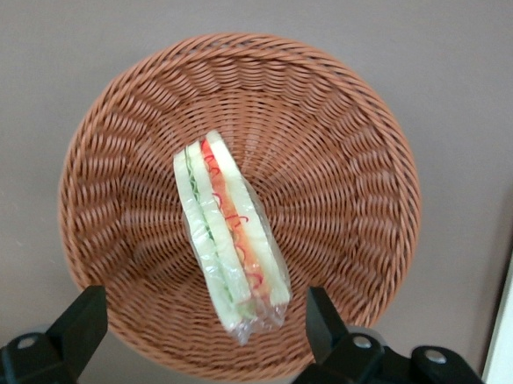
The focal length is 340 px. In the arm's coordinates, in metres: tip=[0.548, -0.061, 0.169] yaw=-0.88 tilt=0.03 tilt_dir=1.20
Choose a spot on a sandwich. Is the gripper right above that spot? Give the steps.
Sandwich: pixel (227, 231)
Spot straight below the gripper: (217, 243)
Error right in the picture ≈ 0.007 m
Error up in the picture ≈ 0.007 m
Picture right, in the arm's axes = (cos(yaw), sin(yaw)) = (cos(-0.88), sin(-0.88)) = (0.637, -0.771)
Picture up, in the arm's axes = (-sin(yaw), cos(yaw)) = (0.771, 0.637)
Move = error right * picture right + error up * picture up = 0.007 * (0.637, -0.771) + 0.007 * (0.771, 0.637) = (0.010, -0.001) m
Target = tip + move = (0.548, -0.061) + (0.010, -0.001) = (0.558, -0.062) m
Length of the move = sqrt(0.010^2 + (-0.001)^2) = 0.010 m
Lined up (within 0.02 m)? 0.010 < 0.02, so yes
